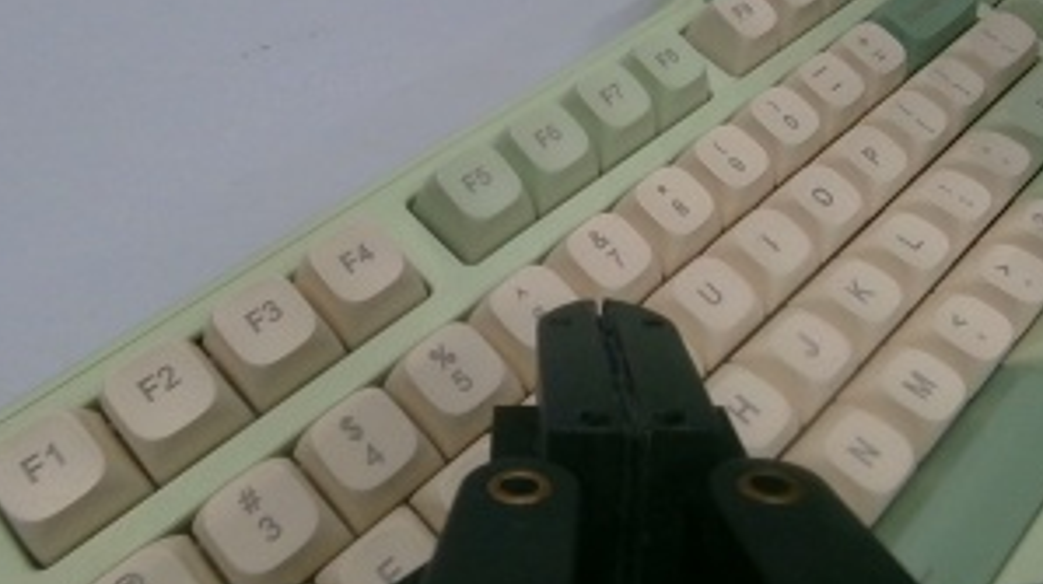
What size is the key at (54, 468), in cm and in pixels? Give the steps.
Physical size ≈ 1.8 cm
Endpoints: (26, 428), (96, 528)
Size in the image = √((96 - 26)² + (528 - 428)²) = 122 px
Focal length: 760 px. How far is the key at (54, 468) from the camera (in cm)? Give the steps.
Depth = focal length · physical size / size in the image = 760 · 1.8 / 122 = 11.2 cm
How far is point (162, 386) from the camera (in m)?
0.12
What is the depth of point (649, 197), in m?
0.15
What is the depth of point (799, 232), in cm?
15.3
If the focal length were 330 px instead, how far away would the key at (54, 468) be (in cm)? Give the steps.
Depth = focal length · physical size / size in the image = 330 · 1.8 / 122 = 4.9 cm
